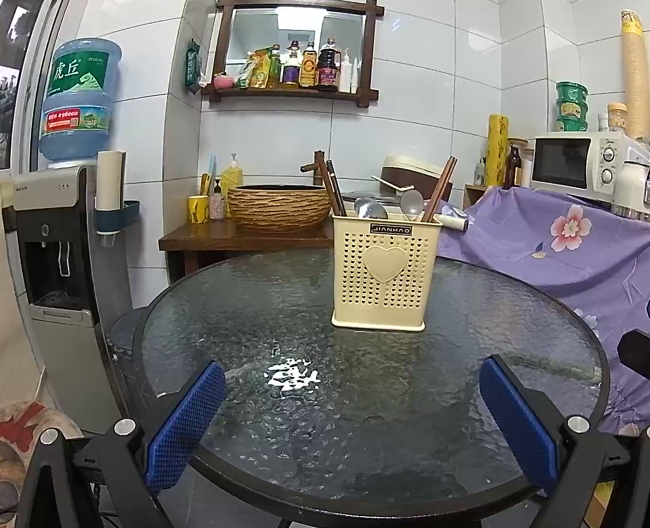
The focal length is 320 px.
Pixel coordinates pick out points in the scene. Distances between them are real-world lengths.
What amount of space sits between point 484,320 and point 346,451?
348 millimetres

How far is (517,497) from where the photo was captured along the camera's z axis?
16.3 centimetres

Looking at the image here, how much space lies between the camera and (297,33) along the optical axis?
3.899 feet

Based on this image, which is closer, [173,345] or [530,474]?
[530,474]

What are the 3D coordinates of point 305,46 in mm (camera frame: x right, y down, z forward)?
(-106, -955, 1162)

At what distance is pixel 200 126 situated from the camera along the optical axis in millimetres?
1261

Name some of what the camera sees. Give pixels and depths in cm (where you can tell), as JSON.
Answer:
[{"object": "round glass table", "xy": [302, 417]}, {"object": "cream perforated utensil holder", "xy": [382, 272], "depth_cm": 41.5}, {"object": "microwave", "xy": [579, 161], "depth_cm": 80.2}, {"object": "water dispenser", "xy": [59, 252]}, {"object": "woven basin", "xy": [279, 205], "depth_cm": 98.5}, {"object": "purple flowered cloth", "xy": [587, 252], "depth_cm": 67.6}]

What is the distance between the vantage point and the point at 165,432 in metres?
0.072

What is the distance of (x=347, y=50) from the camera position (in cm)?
123.4

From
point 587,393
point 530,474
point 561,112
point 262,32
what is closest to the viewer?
point 530,474

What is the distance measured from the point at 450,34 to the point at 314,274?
4.813 ft

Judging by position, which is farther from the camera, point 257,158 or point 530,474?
point 257,158

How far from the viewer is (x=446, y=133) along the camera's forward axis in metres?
1.382

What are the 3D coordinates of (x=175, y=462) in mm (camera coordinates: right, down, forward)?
(-46, 58, 73)

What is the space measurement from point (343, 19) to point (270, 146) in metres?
0.727

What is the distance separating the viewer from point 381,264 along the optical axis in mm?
411

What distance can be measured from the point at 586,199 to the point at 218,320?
1.143 metres

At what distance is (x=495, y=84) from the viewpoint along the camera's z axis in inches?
51.57
